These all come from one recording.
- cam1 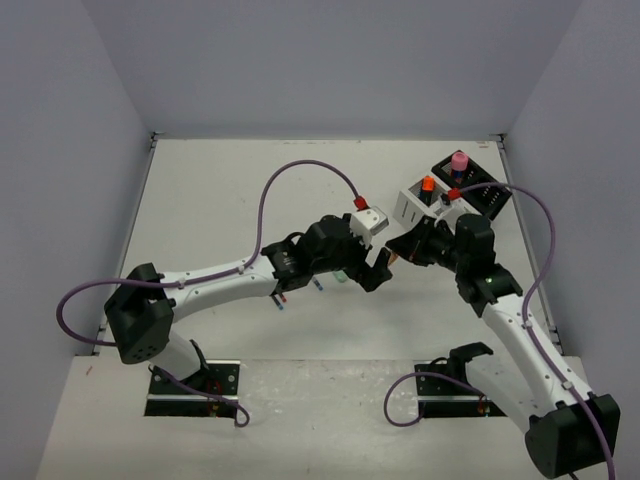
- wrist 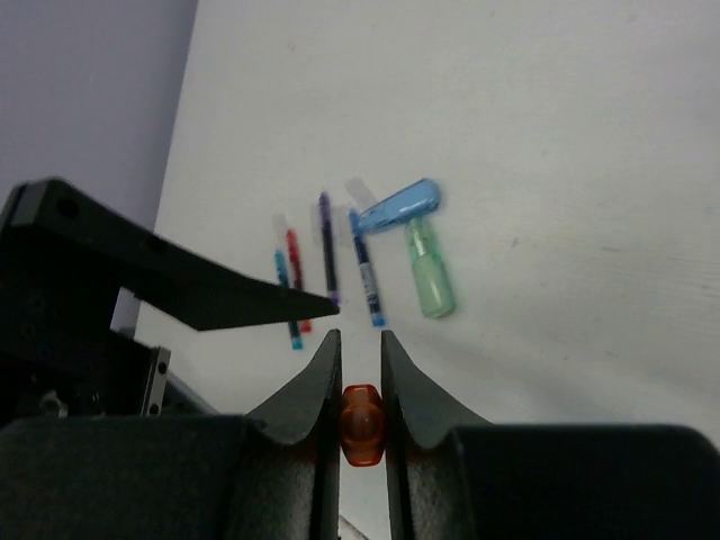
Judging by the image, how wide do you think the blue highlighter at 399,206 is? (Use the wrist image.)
Around 26 mm
